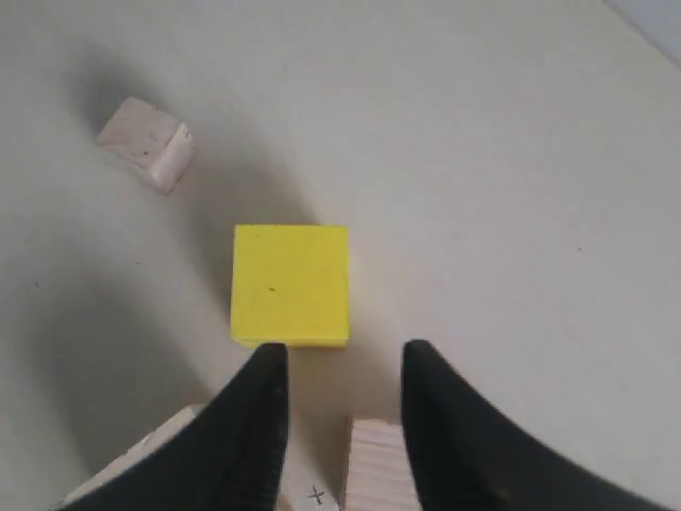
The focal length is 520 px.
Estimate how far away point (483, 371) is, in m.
0.32
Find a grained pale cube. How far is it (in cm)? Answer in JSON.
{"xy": [143, 133], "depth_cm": 32.4}
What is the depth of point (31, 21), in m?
0.40
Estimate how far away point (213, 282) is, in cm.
33.5
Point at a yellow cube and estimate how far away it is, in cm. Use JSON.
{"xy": [289, 282], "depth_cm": 27.1}
